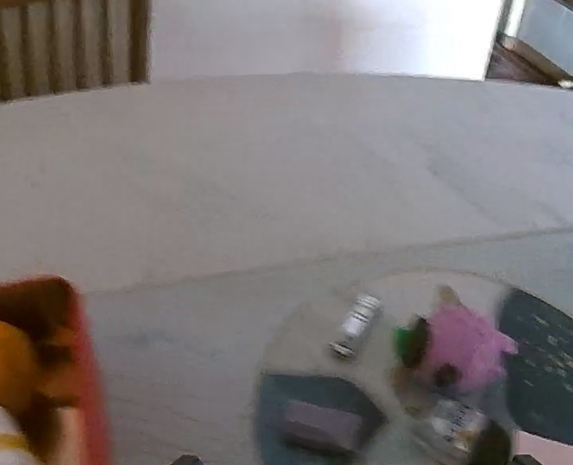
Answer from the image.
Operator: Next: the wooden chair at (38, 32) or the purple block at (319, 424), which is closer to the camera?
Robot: The purple block
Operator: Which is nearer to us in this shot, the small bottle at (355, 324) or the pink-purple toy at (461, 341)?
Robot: The pink-purple toy
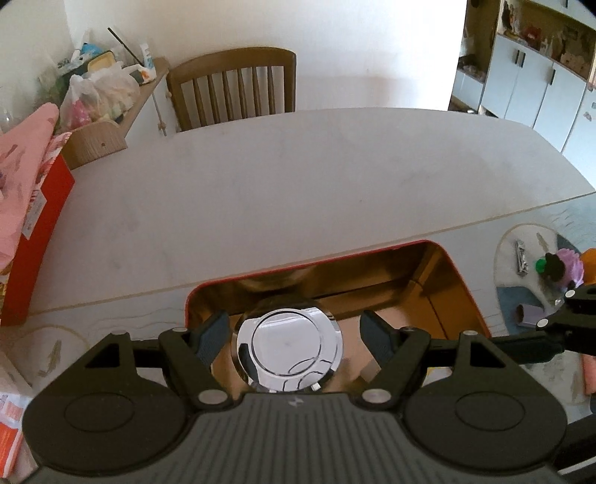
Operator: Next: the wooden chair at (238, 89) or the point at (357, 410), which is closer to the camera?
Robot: The point at (357, 410)
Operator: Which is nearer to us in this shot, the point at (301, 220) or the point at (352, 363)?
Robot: The point at (352, 363)
